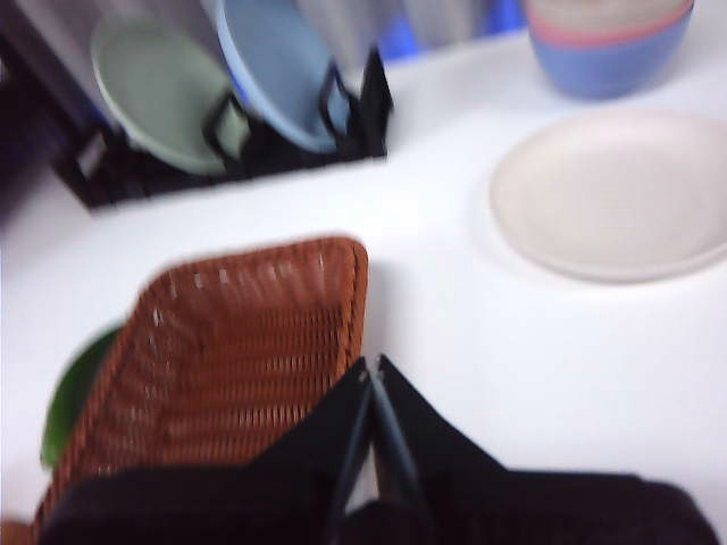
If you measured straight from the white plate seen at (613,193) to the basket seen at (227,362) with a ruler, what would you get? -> 0.353 meters
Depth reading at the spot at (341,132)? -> 0.577 meters
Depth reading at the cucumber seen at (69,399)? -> 0.377 meters
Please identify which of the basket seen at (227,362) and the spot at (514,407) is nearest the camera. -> the spot at (514,407)
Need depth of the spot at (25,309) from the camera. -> 0.573 meters
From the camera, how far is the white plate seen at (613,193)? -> 0.436 meters
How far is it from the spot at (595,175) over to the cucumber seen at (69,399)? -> 0.463 meters
